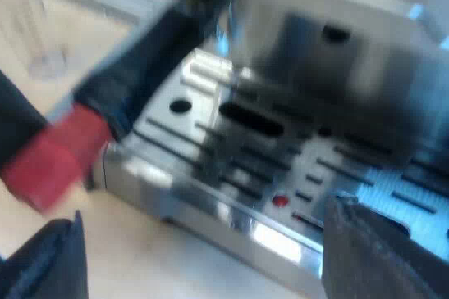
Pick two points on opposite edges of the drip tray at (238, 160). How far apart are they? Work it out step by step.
Real size ≈ 13.7 cm
Opposite edges: (252, 263), (319, 101)
Size in the image = √((319 - 252)² + (263 - 101)²) = 175 px
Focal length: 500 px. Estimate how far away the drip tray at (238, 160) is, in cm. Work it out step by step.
Distance = focal length · real size / size in the image = 500 · 13.7 / 175 = 39.1 cm
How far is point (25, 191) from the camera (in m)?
0.215
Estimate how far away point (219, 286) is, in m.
0.371
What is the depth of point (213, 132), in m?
0.389
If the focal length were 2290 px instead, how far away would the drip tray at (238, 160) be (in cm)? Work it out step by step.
Distance = focal length · real size / size in the image = 2290 · 13.7 / 175 = 179.3 cm
